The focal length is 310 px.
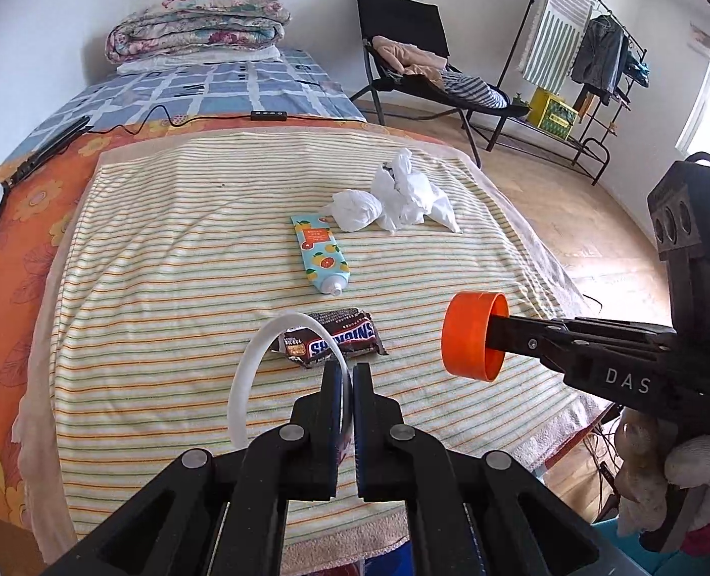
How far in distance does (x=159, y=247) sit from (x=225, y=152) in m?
0.19

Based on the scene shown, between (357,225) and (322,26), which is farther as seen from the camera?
(322,26)

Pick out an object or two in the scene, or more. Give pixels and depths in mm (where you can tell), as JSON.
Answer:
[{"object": "white plastic strip", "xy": [252, 368], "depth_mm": 129}, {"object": "fruit-print tube", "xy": [323, 254], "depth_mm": 281}, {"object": "chair", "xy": [402, 21]}, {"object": "clothes rack", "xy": [607, 158]}, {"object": "towel", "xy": [167, 277], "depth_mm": 233}]

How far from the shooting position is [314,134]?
17.19 inches

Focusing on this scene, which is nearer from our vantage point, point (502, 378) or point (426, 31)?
point (502, 378)

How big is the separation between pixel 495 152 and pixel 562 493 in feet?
5.86

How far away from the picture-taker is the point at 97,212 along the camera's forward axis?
0.26m

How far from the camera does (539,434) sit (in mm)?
229

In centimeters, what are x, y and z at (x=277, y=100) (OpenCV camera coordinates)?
(-18.4, -45.5, 63.9)

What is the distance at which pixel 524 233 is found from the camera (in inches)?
17.69

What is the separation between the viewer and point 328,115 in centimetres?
61.9

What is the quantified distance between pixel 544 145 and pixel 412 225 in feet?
8.55

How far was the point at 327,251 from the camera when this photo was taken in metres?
0.28

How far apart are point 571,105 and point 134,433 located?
9.180ft

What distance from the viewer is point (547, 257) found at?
425 mm

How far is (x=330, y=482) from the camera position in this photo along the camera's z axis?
6.5 centimetres

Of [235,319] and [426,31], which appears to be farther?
[426,31]

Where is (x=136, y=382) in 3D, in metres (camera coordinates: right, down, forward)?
(-0.154, 0.067, 0.173)
